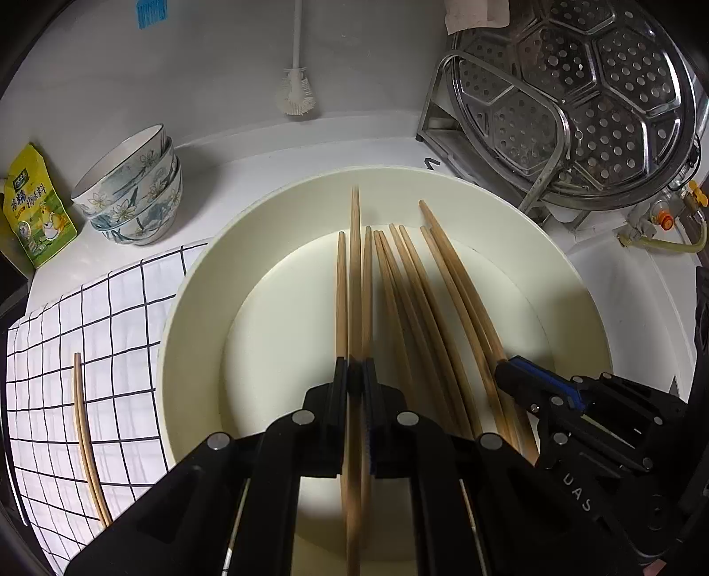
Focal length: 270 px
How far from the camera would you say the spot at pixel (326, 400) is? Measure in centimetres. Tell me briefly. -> Its depth is about 9.1 centimetres.
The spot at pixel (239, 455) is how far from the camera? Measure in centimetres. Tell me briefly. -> 6.7 centimetres.
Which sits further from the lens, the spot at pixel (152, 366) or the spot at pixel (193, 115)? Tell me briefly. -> The more distant is the spot at pixel (193, 115).
